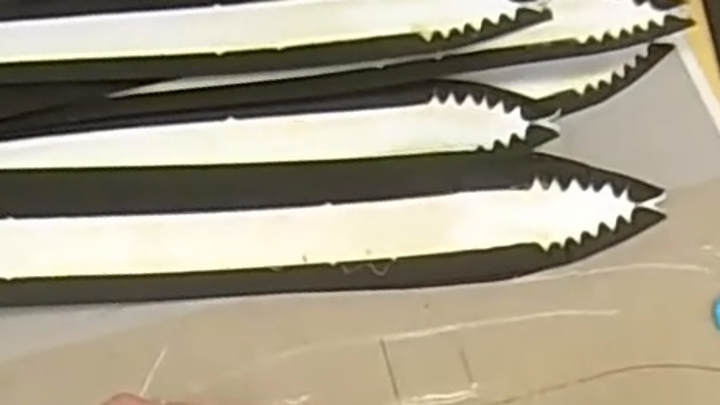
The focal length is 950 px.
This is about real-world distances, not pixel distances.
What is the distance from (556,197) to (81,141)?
158 mm

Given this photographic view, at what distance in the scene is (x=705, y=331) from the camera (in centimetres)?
30.5

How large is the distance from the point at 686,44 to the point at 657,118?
1.39 inches

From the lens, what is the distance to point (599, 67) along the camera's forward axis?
342 mm

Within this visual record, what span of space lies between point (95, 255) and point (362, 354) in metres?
0.090

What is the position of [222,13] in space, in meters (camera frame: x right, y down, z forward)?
(-0.047, -0.065, 0.328)

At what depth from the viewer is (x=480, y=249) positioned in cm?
31.0

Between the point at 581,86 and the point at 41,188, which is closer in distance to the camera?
the point at 41,188

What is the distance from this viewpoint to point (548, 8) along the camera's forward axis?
1.071 feet

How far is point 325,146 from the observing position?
0.322m

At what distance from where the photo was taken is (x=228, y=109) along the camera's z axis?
321mm

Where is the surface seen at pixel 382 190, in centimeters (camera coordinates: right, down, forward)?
(0.8, -0.4, 31.5)

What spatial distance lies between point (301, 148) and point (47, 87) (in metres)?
0.087

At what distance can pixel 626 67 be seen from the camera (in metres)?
0.343

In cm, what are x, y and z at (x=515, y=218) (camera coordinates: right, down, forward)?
(5.1, 0.5, 31.1)

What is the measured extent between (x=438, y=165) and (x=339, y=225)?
0.040 meters

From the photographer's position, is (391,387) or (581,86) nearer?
(391,387)

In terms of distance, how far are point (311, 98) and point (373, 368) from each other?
0.093 m

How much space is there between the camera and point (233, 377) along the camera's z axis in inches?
11.77

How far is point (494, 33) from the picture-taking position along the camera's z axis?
1.055ft

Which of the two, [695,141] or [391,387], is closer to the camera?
[391,387]
